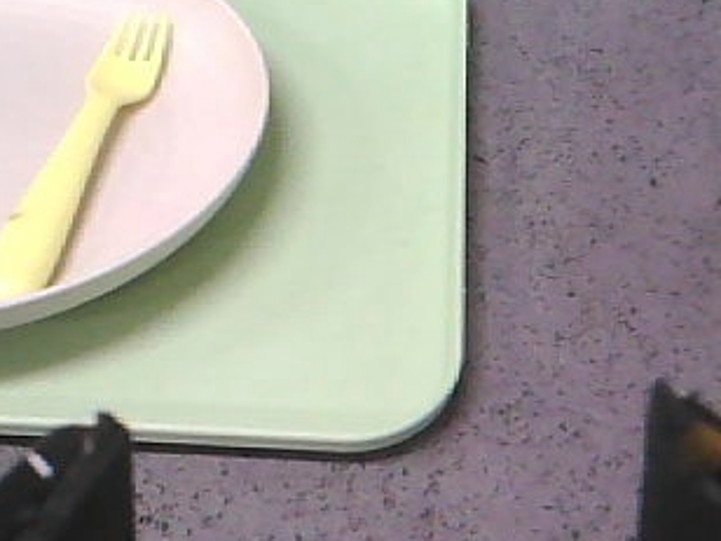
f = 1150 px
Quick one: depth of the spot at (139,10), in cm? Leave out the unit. 47.5
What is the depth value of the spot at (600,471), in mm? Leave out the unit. 342
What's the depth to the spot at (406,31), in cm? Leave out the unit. 48.7
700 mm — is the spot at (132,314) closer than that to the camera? yes
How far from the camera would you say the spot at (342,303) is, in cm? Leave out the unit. 38.4
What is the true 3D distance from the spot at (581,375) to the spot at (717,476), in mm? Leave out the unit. 272
